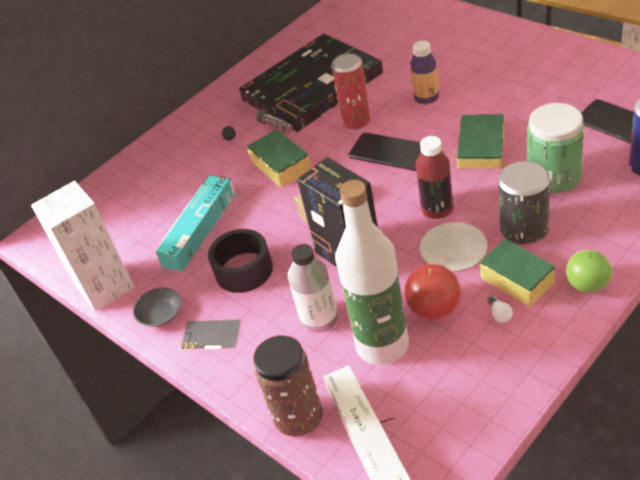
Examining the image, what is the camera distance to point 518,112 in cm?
156.3

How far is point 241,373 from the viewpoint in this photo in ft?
4.141

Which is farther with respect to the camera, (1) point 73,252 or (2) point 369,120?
(2) point 369,120

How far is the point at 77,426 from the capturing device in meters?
2.060

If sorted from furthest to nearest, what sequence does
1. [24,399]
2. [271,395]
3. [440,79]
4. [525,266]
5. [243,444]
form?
[24,399], [243,444], [440,79], [525,266], [271,395]

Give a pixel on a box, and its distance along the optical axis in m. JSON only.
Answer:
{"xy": [84, 245], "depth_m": 1.314}

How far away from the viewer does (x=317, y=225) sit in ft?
4.377

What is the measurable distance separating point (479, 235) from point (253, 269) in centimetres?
35.4

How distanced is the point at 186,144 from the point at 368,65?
379 millimetres

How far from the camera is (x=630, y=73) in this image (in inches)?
62.46

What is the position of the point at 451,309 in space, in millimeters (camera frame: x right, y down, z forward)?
(185, 98, 1238)

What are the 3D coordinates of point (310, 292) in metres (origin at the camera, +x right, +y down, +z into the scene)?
(-0.013, 0.073, 1.227)

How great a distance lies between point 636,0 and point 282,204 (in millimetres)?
1220

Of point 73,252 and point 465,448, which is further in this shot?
point 73,252

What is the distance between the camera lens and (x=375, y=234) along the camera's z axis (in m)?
1.090

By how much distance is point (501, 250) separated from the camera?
129.0 cm

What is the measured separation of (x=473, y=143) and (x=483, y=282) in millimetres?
287

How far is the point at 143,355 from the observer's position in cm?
131.8

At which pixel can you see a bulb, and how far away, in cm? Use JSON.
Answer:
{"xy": [499, 309], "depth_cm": 123.1}
